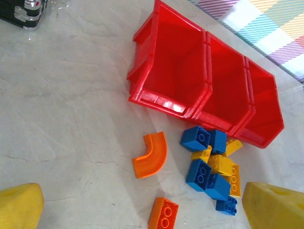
Prompt: Looking at the image, how far left or right of the fingertips is the case seen at 9,7?
A) 16.6 centimeters to the left
B) 16.6 centimeters to the right
Response: A)

Prompt: how far ahead of the gripper tips is the case seen at 9,7 along its axis
A) 21.8 centimeters
B) 33.8 centimeters
Response: A)

Prompt: Report the case seen at 9,7's offset above or below the gripper's aim line in the gripper's frame.
A) 8.8 centimeters up
B) 8.8 centimeters down
Response: A)

